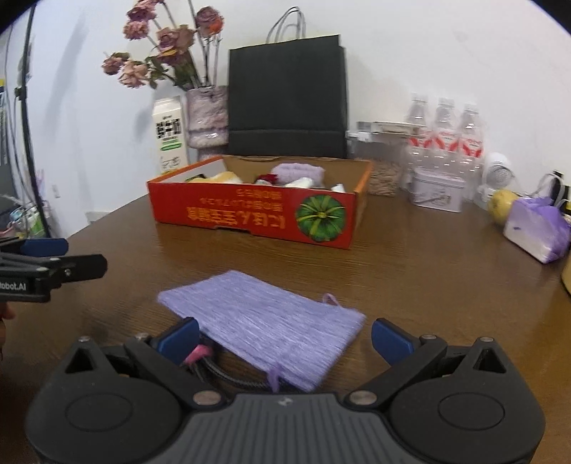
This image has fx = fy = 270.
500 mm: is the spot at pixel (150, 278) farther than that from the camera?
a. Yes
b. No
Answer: b
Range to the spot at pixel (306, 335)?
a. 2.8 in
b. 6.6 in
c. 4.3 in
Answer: b
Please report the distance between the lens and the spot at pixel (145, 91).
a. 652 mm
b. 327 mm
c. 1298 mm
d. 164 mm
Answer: a
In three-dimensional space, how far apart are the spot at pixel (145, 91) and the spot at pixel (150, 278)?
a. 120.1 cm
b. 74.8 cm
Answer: b
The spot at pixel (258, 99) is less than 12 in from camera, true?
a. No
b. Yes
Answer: a
